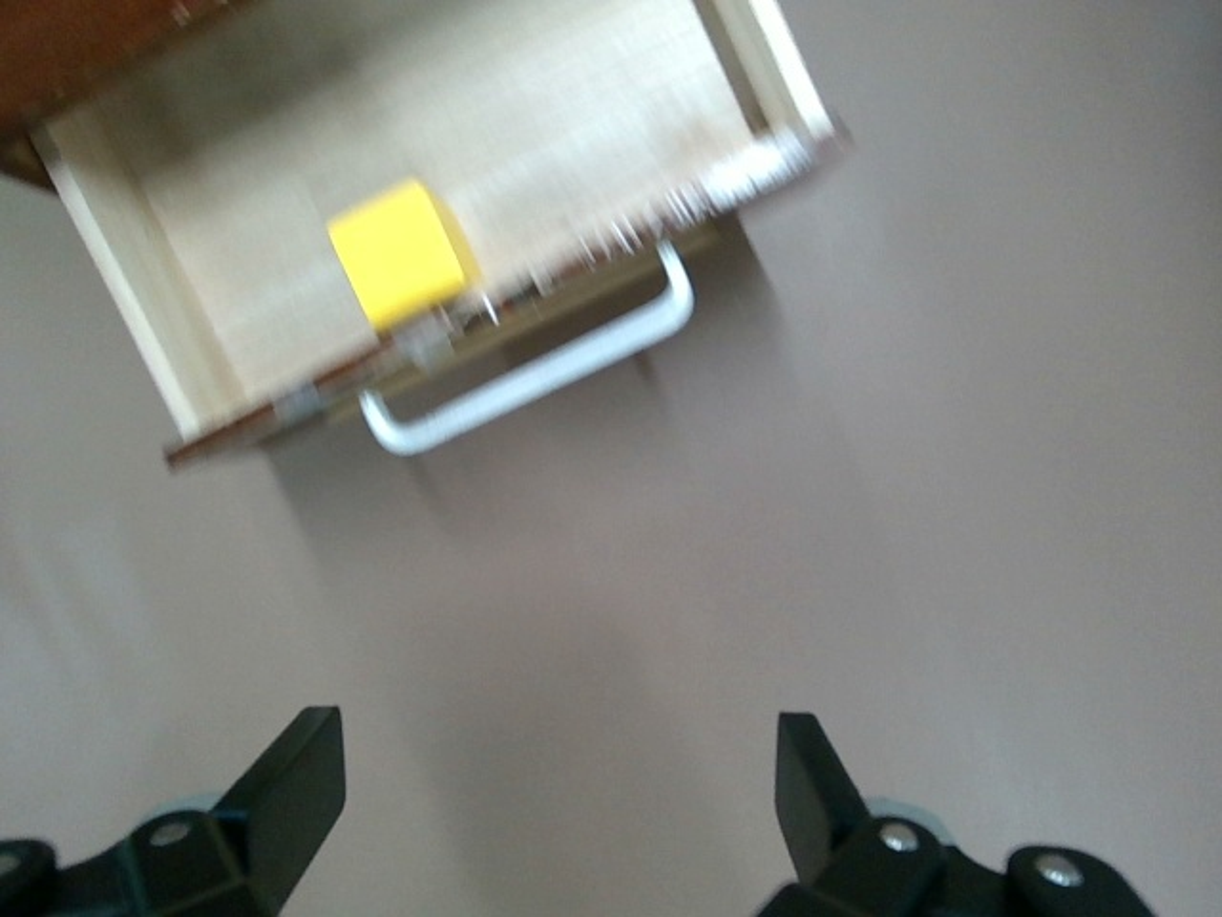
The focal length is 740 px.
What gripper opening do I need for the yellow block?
I'd estimate 0.05 m.
